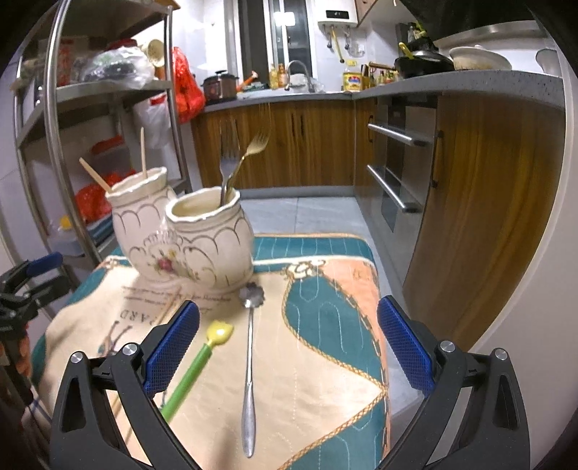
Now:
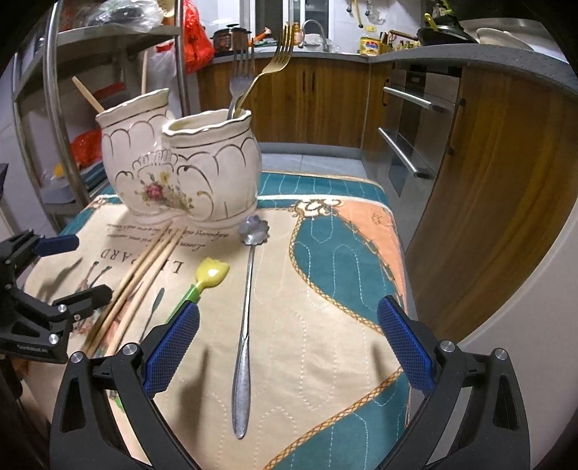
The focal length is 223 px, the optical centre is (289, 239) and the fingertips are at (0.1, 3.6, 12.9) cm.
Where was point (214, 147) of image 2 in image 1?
[212, 231]
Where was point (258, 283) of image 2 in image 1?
[258, 340]
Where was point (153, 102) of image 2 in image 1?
[155, 186]
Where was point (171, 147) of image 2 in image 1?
[175, 230]
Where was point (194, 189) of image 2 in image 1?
[199, 265]
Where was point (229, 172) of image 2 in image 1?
[226, 251]
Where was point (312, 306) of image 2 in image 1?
[301, 356]
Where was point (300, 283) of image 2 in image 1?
[291, 338]
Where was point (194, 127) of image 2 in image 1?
[193, 209]
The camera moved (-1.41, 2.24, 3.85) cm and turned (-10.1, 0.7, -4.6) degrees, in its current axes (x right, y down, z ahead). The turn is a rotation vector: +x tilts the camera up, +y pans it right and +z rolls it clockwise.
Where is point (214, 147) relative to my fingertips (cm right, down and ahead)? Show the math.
Same point in image 1: (212, 231)
Lens distortion: too large to triangulate
Depth by eye ≈ 15.0 cm
Right of the camera ≈ -5.7 cm
Down from the camera ≈ -6.8 cm
Offset = (right, down, depth) - fingertips = (-5.7, -6.8, 15.0) - (0.1, 3.6, 12.9) = (-5.8, -10.4, 2.1) cm
Would the fingertips close on that exact spot? no
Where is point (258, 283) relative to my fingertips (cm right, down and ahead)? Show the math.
Same point in image 1: (258, 340)
Lens distortion: too large to triangulate
Depth by eye ≈ 15.9 cm
Right of the camera = (x - centre x) × depth / focal length = (258 - 289) × 15.9 / 223 = -2.2 cm
Down from the camera = (y - centre y) × depth / focal length = (283 - 239) × 15.9 / 223 = 3.1 cm
Offset = (right, down, depth) - fingertips = (-2.2, 3.1, 15.9) - (0.1, 3.6, 12.9) = (-2.3, -0.5, 3.0) cm
Would the fingertips close on that exact spot? no
